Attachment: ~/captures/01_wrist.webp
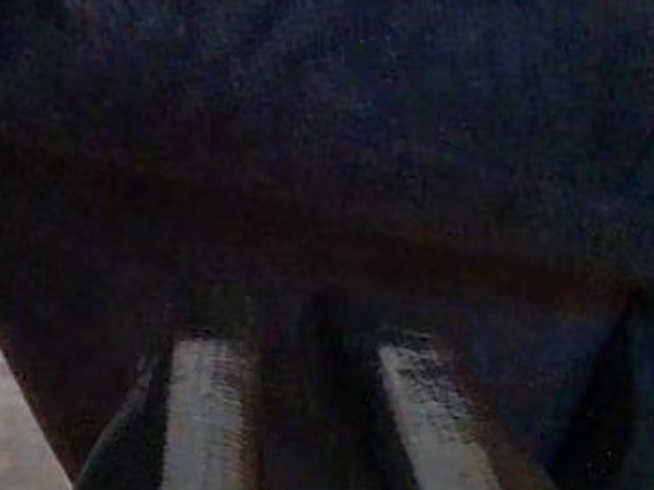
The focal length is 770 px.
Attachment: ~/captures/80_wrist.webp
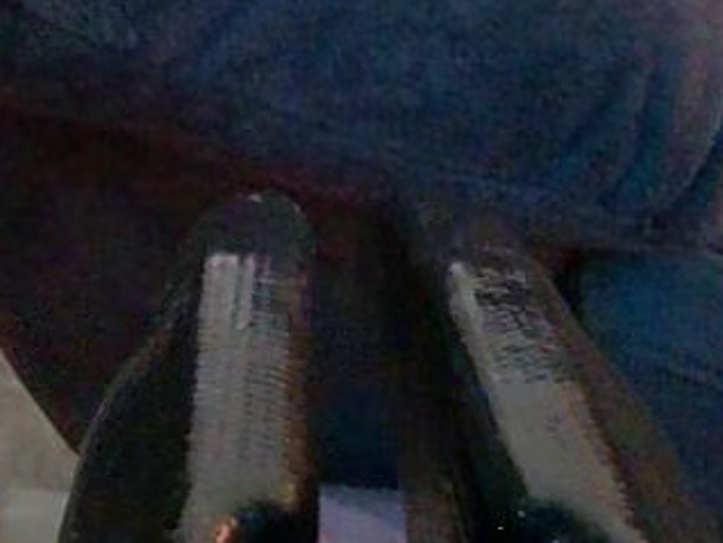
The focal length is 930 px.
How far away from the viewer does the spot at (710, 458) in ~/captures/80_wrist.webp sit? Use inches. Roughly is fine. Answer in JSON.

{"value_in": 13}

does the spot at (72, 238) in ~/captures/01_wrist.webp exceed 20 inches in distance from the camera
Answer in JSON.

{"value": false}

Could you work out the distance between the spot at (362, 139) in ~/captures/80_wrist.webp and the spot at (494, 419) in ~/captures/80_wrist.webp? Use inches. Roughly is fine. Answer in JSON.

{"value_in": 5}

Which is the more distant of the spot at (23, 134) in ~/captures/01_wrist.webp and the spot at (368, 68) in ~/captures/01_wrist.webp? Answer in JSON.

{"value": "spot at (23, 134) in ~/captures/01_wrist.webp"}

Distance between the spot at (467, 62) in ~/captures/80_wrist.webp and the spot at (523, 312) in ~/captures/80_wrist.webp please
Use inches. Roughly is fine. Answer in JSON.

{"value_in": 5}

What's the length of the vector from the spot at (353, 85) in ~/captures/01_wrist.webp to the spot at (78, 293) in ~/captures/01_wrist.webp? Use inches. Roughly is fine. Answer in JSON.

{"value_in": 6}

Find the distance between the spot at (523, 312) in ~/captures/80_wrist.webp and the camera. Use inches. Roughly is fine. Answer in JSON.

{"value_in": 3}

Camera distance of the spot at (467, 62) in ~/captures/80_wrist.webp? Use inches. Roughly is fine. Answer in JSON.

{"value_in": 7}

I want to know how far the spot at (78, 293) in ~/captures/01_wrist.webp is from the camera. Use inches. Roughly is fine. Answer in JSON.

{"value_in": 10}

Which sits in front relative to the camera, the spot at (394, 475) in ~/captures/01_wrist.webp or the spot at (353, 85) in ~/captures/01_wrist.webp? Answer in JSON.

{"value": "spot at (394, 475) in ~/captures/01_wrist.webp"}

